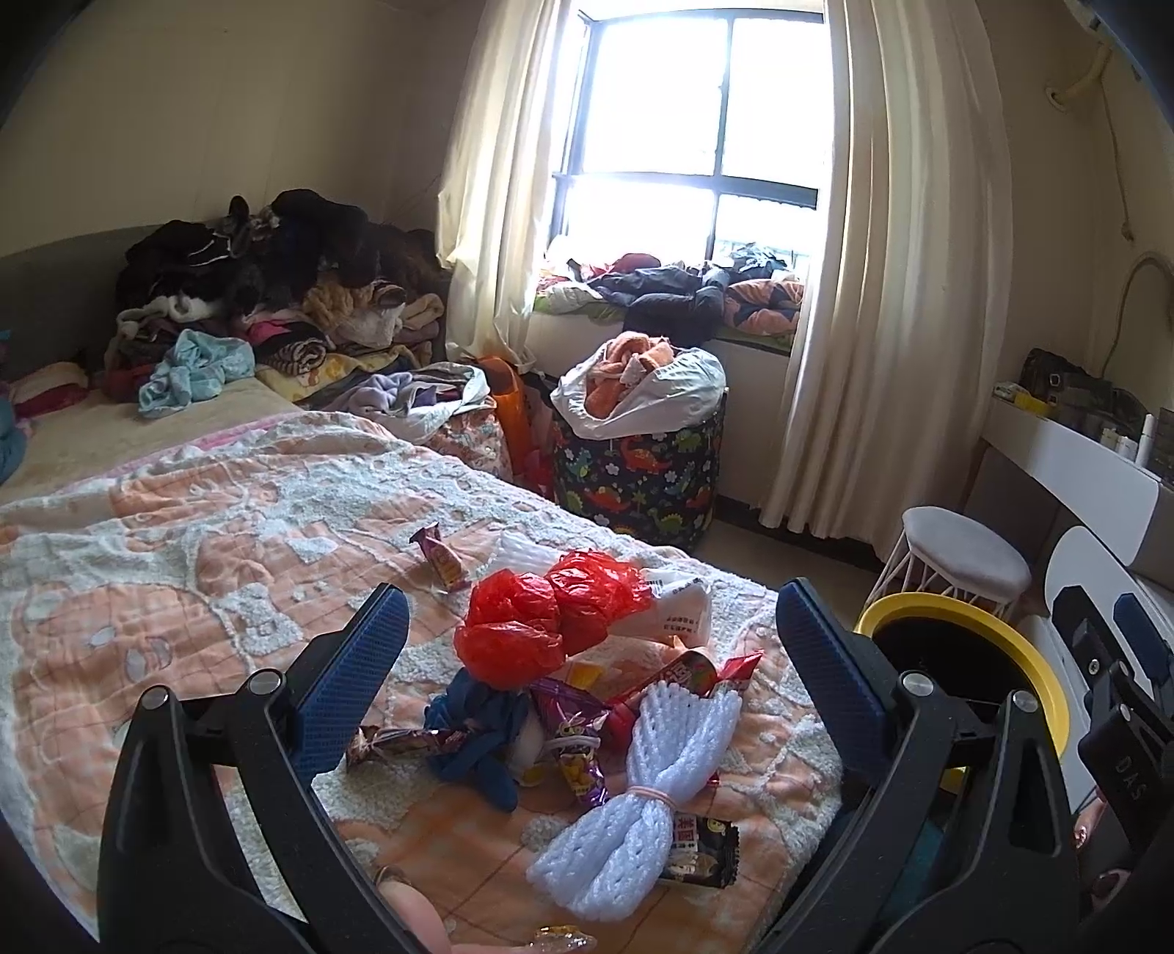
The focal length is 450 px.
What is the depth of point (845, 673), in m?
0.07
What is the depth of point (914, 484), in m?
1.12
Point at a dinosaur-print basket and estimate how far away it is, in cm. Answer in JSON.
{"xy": [650, 488], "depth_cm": 123.6}
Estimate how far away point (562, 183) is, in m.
2.28
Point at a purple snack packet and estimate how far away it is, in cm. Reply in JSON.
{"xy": [572, 717], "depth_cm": 22.1}
